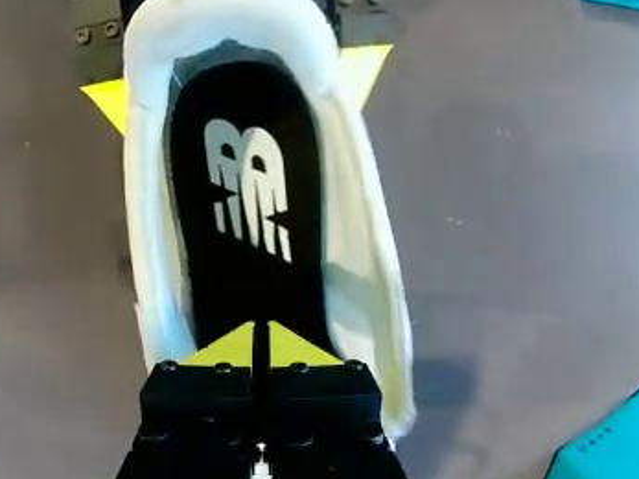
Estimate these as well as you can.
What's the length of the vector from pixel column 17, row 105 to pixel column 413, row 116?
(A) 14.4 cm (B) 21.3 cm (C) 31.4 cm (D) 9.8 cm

B

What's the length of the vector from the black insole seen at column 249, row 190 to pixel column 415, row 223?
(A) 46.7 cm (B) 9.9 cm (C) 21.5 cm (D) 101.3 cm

B

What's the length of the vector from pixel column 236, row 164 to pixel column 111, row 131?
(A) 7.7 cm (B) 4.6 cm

A

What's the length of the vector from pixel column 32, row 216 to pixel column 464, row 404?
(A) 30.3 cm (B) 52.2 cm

A

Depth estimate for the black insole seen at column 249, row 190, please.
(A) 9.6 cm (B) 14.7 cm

B

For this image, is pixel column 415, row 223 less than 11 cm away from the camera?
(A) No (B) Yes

A

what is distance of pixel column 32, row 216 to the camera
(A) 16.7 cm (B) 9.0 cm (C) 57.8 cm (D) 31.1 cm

A

